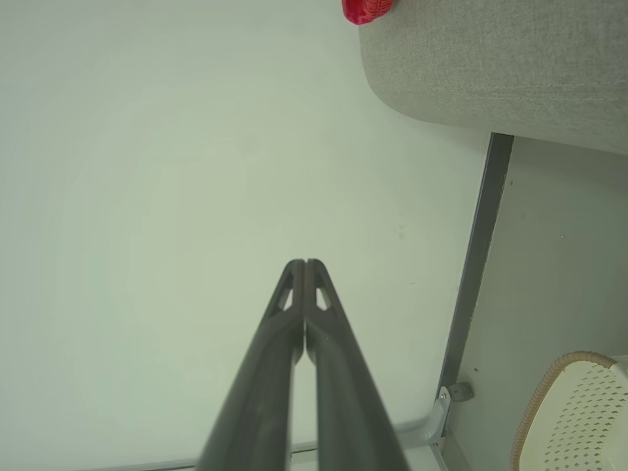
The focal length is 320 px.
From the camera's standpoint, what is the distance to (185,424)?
80.6cm

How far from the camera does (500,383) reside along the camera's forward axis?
0.68 metres

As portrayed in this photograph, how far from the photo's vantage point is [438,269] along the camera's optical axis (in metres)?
0.71

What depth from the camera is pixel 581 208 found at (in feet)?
1.59

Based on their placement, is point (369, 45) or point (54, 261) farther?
point (54, 261)

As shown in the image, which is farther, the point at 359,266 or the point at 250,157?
the point at 359,266

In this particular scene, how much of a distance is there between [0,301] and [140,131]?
451 millimetres

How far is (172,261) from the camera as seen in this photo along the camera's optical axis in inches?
24.73

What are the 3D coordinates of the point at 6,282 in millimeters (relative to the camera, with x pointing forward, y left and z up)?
(593, 587, -90)

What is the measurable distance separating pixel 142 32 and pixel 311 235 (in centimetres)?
41.5

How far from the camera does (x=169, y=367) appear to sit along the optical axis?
727 millimetres

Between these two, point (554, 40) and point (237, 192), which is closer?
point (554, 40)

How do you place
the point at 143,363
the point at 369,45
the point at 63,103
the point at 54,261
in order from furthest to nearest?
the point at 143,363 > the point at 54,261 > the point at 63,103 > the point at 369,45

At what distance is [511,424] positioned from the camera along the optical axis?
64.3cm

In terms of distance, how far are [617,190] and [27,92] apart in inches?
34.27

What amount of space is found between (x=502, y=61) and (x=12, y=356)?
3.158 feet

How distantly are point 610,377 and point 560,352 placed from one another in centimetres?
15.0

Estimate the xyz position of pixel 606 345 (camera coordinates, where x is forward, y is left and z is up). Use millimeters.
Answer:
(446, -444, -165)

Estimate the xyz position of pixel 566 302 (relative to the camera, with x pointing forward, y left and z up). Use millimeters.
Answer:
(515, -429, -113)

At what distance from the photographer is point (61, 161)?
53.0 centimetres

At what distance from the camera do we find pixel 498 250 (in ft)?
2.23

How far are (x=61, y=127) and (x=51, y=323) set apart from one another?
40.0 centimetres

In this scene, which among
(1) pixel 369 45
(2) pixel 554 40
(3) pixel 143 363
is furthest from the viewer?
(3) pixel 143 363
